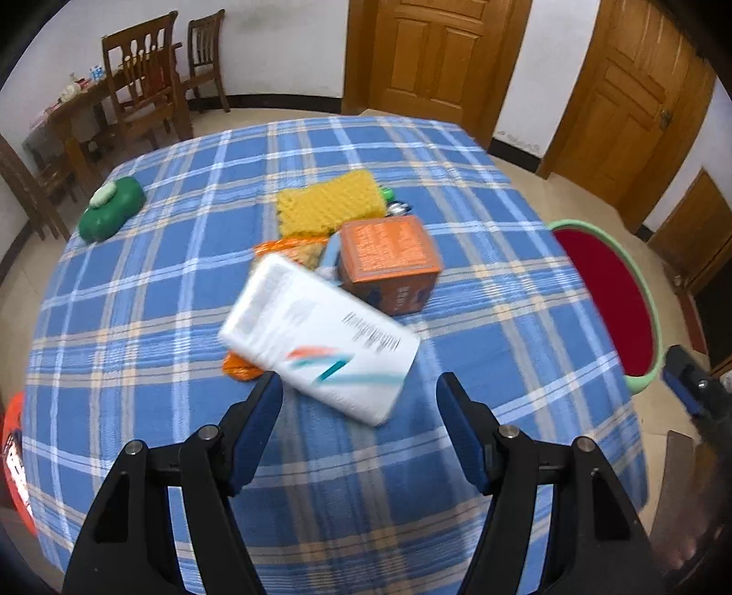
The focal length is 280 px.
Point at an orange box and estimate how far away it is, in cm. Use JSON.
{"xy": [388, 261], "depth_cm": 14.5}
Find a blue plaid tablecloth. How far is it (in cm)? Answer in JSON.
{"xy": [137, 284], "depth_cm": 17.7}
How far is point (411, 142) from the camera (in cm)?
31.0
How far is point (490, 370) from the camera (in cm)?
16.1
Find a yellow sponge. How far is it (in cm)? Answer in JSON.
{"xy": [327, 206], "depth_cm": 20.1}
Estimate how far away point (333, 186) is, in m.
0.21
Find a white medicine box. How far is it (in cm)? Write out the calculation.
Position in the image: (320, 339)
Edges: (240, 293), (402, 386)
Size in pixels = √((402 − 240)² + (386 − 293)²) = 187 px
Physical size ≈ 9.1 cm
Distance from the camera = focal length × physical size / size in pixels = 280 × 9.1 / 187 = 13.6 cm
